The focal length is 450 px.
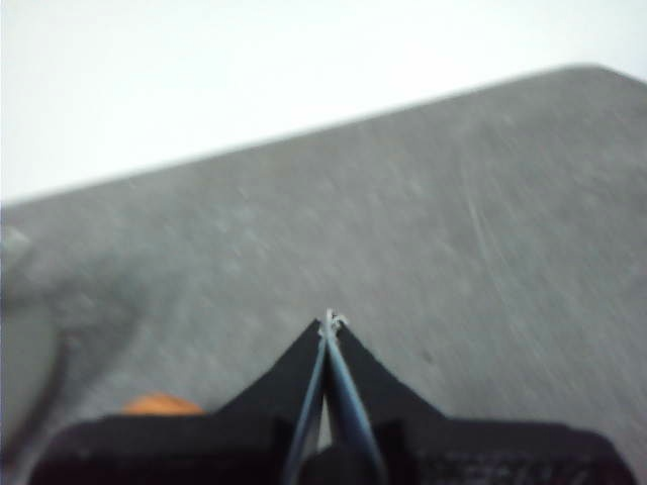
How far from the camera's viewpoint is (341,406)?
99 millimetres

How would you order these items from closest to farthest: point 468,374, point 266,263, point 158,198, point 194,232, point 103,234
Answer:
point 468,374 → point 266,263 → point 194,232 → point 103,234 → point 158,198

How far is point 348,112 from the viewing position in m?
0.74

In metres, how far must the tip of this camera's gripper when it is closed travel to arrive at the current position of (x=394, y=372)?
0.18

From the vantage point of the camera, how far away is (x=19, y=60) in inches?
26.60

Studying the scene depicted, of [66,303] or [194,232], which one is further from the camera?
[194,232]

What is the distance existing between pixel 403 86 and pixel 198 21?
319mm

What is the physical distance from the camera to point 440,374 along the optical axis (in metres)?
0.29

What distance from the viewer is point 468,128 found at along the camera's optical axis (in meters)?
0.61

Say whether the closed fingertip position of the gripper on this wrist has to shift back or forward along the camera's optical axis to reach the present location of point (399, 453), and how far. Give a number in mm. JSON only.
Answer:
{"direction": "back", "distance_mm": 75}

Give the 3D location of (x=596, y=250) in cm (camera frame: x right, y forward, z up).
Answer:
(20.3, 35.1, -0.7)

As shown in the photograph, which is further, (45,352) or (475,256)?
(475,256)

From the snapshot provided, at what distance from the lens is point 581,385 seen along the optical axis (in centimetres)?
25.9

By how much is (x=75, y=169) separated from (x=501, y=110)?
686 millimetres

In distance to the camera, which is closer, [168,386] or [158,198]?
[168,386]

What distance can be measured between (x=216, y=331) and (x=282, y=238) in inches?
5.35

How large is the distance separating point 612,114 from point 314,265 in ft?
1.34

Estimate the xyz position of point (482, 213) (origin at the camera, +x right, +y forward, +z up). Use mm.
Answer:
(143, 431, 26)

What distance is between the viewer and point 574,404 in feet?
0.82

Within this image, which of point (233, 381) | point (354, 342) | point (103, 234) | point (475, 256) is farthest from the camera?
point (103, 234)

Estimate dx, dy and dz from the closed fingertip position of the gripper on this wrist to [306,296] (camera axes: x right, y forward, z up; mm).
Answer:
(-21, 252, -21)

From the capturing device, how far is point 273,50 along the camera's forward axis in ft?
2.24

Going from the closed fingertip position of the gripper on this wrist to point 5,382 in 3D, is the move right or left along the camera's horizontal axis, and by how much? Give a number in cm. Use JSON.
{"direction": "left", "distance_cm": 21.1}

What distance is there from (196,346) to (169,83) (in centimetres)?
49.1

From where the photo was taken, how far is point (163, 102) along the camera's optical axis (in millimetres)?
718

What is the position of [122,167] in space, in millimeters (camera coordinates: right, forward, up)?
(-353, 774, 125)

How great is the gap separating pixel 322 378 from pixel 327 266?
0.31 meters
